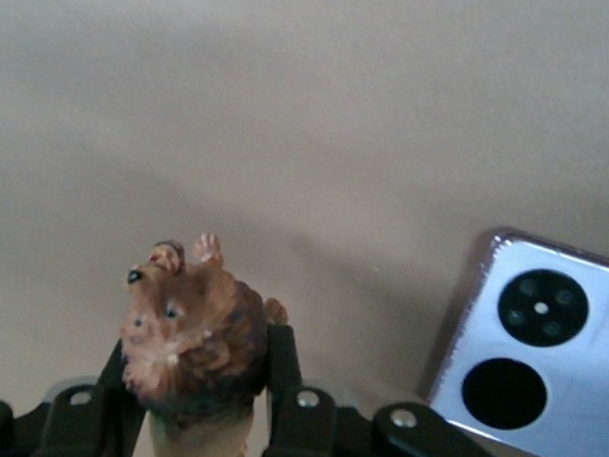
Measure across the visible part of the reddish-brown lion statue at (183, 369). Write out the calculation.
Real size ≈ 3.2 cm
Opposite edges: (124, 369), (264, 369)
Size in pixels = 264 − 124 = 140 px
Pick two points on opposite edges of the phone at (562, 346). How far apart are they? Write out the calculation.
Real size ≈ 8.4 cm
Opposite edges: (523, 451), (596, 257)
Size in pixels = √((596 − 523)² + (451 − 257)²) = 207 px
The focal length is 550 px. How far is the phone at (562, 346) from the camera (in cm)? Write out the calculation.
Distance = focal length × real size / size in pixels = 550 × 8.4 / 207 = 22.3 cm
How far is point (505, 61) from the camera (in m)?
0.209
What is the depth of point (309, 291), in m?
0.246
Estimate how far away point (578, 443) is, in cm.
21.2
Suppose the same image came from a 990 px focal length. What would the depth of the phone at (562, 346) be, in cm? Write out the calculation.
Distance = focal length × real size / size in pixels = 990 × 8.4 / 207 = 40.2 cm
